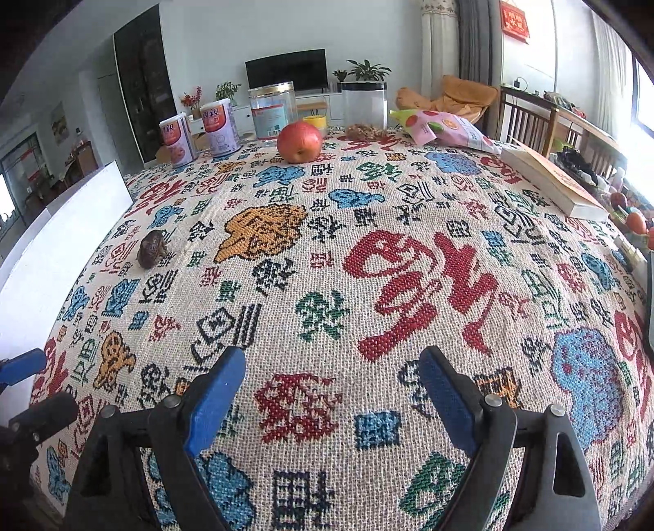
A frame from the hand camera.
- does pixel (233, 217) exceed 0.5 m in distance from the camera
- Nope
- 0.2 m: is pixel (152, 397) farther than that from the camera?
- Nope
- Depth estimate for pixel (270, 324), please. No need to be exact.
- 0.16 m
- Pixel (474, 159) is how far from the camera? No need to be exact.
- 0.35 m
